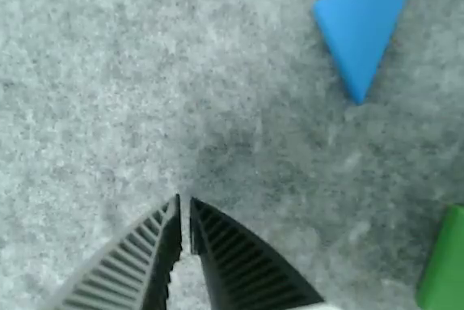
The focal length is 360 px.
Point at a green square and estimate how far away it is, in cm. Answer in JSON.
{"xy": [449, 287], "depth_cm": 11.2}
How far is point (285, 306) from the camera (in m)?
0.082
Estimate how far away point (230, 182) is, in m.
0.128
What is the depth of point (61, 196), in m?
0.139
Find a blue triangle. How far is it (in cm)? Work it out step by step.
Pixel: (356, 18)
Edge pixels: (314, 6), (389, 37)
Apparent span = sqrt((389 - 314)^2 + (37 - 6)^2) = 81 px
True span: about 2.4 cm
Depth = focal length * true span / apparent span = 360 * 2.4 / 81 = 10.7 cm
